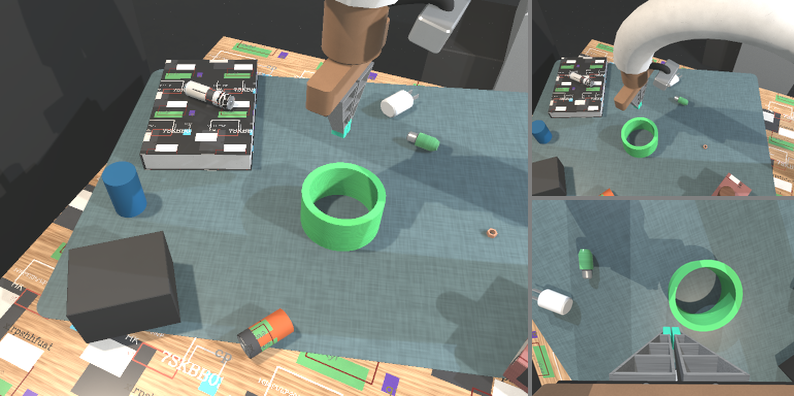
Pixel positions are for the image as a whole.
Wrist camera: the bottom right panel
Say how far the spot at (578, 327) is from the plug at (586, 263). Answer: about 0.113 m
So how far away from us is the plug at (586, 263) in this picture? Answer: about 0.207 m
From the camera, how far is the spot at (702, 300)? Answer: about 0.234 m
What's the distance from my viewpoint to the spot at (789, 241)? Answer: about 0.213 m
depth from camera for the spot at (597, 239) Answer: about 0.216 m
